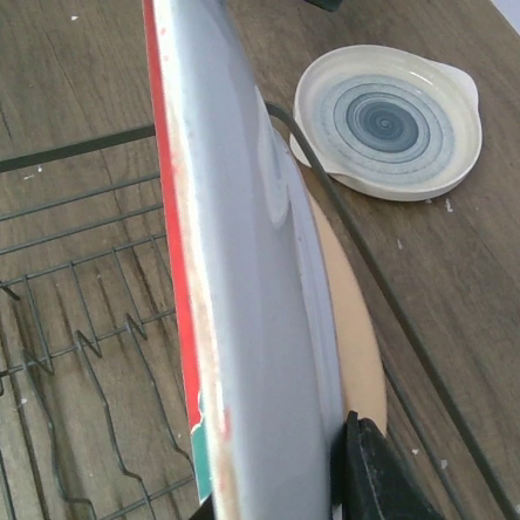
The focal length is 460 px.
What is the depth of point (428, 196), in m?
0.41
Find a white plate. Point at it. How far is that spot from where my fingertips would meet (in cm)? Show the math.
Where the fingertips would meet: at (315, 446), depth ≈ 9.5 cm
White plate: at (387, 116), depth ≈ 45.5 cm
Ahead = object depth - fingertip depth = 45.5 - 9.5 = 36.0 cm
Right of the fingertips ≈ 7.7 cm
Down from the fingertips ≈ -19.9 cm
Total distance = sqrt(ahead^2 + right^2 + down^2) = sqrt(36.0^2 + 7.7^2 + (-19.9)^2) = 41.8 cm
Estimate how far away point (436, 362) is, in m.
0.36
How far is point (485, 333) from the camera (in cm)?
38.2
